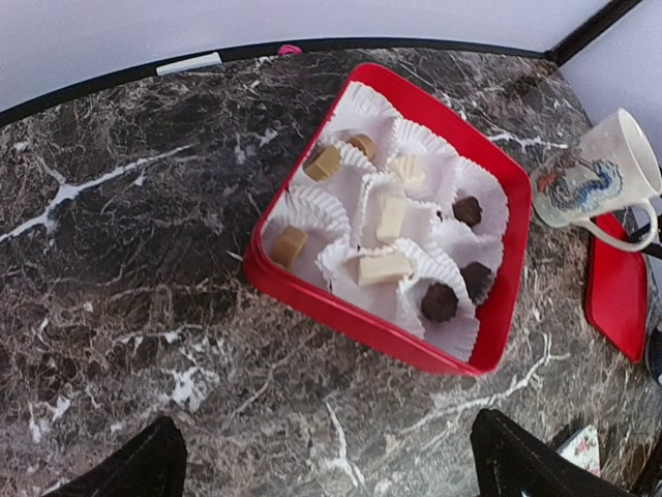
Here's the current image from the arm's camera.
range to the mug from gripper tips (cm) = 33.2
range to the red box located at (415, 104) from gripper tips (cm) = 25.8
